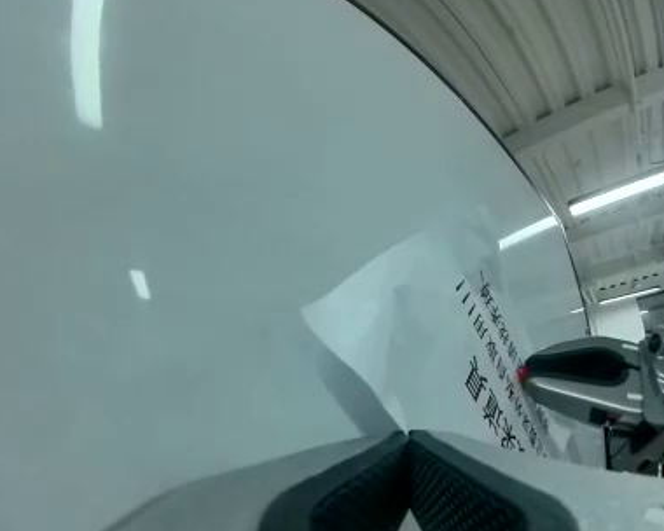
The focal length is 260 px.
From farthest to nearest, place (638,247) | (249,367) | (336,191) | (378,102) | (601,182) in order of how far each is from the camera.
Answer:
(638,247)
(601,182)
(378,102)
(336,191)
(249,367)

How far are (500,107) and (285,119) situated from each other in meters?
1.65

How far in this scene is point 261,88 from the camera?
0.430ft

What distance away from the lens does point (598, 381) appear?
0.12 m

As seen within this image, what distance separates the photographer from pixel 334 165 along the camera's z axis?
14.1 cm

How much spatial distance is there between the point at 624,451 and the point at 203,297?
12.59 inches

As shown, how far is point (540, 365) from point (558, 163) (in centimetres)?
201.3

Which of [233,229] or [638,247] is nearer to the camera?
[233,229]

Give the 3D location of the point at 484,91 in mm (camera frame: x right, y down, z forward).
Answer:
(742, -980, 1163)

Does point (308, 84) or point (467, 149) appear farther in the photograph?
point (467, 149)

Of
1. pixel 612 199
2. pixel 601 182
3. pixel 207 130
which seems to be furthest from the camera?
pixel 601 182

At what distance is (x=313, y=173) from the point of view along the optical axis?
13.1cm

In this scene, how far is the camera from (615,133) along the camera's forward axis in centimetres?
101.7

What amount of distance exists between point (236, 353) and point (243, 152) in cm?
8.1

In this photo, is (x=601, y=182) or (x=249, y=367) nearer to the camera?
(x=249, y=367)

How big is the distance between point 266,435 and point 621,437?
270 millimetres

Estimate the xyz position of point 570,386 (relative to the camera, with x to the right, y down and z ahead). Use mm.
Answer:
(179, 91, 133)

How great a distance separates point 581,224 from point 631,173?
0.79 metres

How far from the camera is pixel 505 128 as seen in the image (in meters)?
1.32

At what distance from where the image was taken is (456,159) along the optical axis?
237 mm

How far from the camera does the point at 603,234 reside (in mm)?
1722

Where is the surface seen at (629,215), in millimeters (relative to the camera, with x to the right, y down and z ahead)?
(2685, -629, 1488)

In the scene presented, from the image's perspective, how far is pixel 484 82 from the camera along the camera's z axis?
1122 millimetres
